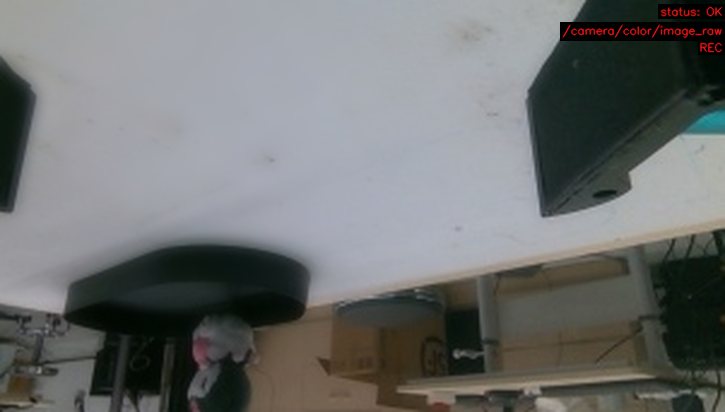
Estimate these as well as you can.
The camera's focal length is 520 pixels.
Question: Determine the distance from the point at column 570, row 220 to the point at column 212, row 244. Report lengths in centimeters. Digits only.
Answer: 26.2

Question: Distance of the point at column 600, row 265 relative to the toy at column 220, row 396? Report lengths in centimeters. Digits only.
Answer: 215.9

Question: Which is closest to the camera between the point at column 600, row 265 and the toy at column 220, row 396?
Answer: toy at column 220, row 396

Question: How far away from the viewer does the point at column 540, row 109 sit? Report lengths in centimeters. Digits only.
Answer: 9.2

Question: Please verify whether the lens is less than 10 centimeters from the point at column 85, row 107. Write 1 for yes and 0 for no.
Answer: 0

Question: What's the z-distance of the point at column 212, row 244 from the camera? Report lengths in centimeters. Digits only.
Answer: 40.4

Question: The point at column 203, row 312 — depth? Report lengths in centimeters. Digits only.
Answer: 61.1

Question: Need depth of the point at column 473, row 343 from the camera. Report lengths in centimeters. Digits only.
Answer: 249.9

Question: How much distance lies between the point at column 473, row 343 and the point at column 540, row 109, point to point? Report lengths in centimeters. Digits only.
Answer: 254.7

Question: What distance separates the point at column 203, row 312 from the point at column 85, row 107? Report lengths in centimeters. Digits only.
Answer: 41.9

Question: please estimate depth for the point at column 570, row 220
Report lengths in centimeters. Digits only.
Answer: 36.5

